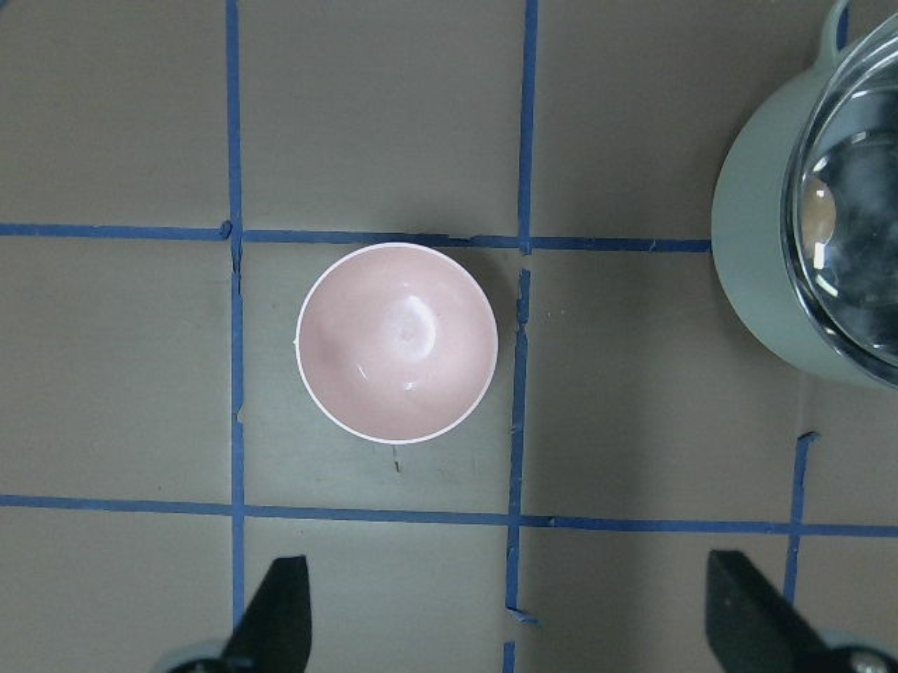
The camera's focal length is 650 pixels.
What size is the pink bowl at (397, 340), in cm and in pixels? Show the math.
Real size ≈ 14.8 cm
Edge pixels: (306, 297), (487, 388)
Size in pixels = √((487 - 306)² + (388 - 297)²) = 203 px
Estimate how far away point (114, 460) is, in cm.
56.4
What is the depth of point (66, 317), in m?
0.550
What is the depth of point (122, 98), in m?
0.529
